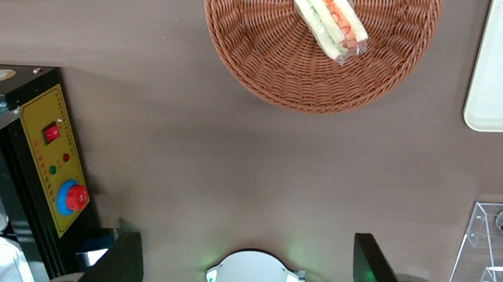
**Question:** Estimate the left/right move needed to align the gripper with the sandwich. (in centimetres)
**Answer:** Right: 6.6cm

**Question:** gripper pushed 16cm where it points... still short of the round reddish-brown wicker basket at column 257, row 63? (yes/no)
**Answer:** Yes

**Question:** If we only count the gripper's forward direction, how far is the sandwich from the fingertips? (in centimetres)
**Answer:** Approx. 27.3cm

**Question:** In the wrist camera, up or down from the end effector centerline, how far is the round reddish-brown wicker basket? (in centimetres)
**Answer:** Up: 7.8cm

